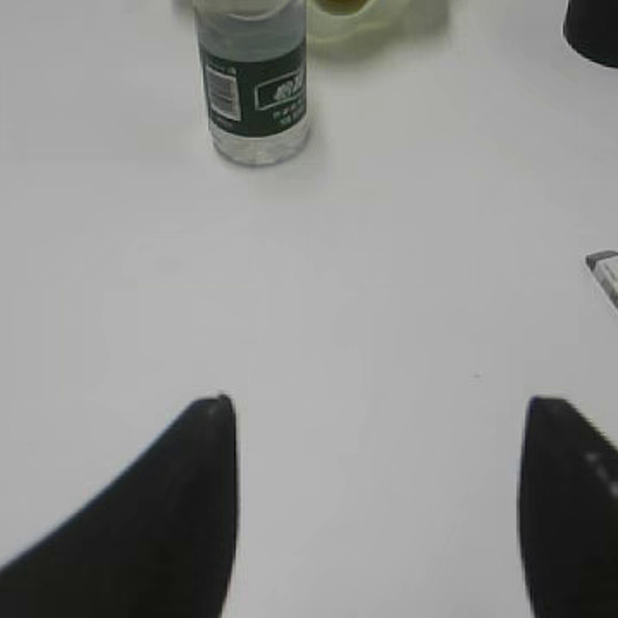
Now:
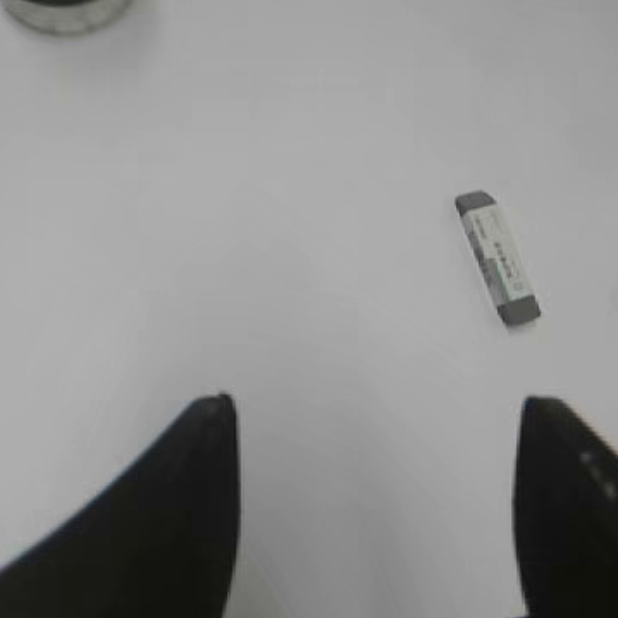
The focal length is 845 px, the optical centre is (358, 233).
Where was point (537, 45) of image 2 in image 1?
out of view
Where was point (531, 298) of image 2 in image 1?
out of view
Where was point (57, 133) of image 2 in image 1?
[257, 227]
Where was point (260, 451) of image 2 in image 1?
[437, 452]
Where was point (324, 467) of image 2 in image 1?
[495, 465]
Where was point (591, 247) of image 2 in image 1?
out of view
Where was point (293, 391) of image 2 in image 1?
[460, 404]
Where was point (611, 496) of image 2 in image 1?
on the gripper
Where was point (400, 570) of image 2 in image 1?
hidden
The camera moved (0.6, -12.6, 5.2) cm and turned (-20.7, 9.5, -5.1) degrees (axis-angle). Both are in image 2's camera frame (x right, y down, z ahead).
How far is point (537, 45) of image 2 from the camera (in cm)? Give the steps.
Same point in image 1: out of view, so can't triangulate
Depth by eye: about 42.9 cm
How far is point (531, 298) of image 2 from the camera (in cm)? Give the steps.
Same point in image 1: out of view, so can't triangulate
Depth by eye: about 36.9 cm
